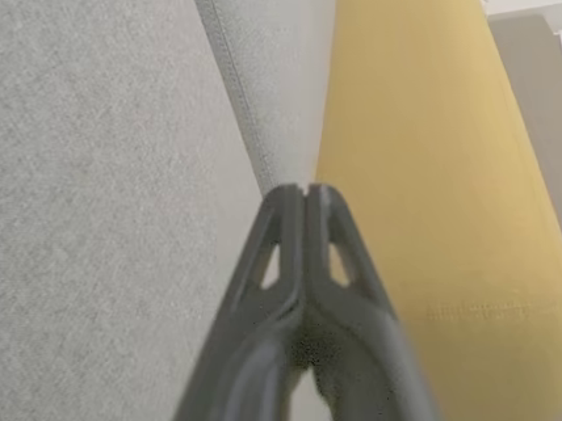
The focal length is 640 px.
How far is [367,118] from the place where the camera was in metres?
1.064

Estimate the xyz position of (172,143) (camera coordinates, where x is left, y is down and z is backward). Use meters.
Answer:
(0.053, -0.034, -0.320)

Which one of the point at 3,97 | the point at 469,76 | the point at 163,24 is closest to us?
the point at 3,97

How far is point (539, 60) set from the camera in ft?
5.466

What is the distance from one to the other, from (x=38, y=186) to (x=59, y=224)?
0.016 metres

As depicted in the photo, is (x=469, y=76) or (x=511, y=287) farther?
(x=469, y=76)

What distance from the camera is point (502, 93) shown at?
1.106 m

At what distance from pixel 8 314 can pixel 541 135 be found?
142.3cm

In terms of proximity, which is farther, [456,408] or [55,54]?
[456,408]

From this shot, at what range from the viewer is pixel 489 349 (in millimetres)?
778

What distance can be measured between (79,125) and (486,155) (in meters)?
0.798

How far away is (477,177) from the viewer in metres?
0.901

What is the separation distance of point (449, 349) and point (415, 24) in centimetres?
74.6

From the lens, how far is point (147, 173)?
28.8cm

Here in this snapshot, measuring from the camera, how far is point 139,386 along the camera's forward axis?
10.34 inches

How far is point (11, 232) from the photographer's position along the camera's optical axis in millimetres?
198

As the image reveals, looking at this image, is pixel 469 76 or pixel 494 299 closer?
pixel 494 299

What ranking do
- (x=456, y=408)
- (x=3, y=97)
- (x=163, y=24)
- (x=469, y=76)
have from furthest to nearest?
(x=469, y=76) → (x=456, y=408) → (x=163, y=24) → (x=3, y=97)

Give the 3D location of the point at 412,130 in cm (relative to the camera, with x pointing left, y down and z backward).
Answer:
(-21.1, -12.8, -101.5)

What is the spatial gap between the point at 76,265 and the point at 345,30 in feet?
3.896

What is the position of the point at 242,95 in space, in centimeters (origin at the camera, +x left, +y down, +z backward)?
(3.8, -11.6, -64.0)

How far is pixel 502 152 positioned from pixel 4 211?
2.840ft

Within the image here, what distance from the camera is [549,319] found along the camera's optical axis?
0.769 metres
